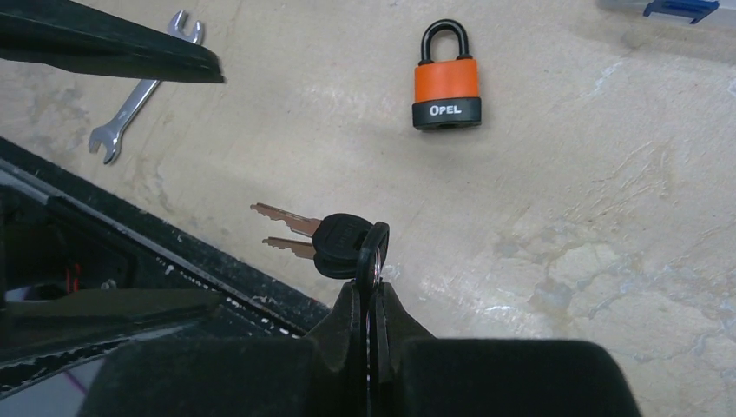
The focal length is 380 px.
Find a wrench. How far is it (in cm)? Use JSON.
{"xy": [106, 135], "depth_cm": 36.0}
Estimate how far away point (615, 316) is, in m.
0.25
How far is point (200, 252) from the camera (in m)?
0.35
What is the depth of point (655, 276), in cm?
24.4
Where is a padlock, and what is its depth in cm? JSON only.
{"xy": [448, 106], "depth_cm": 24.6}
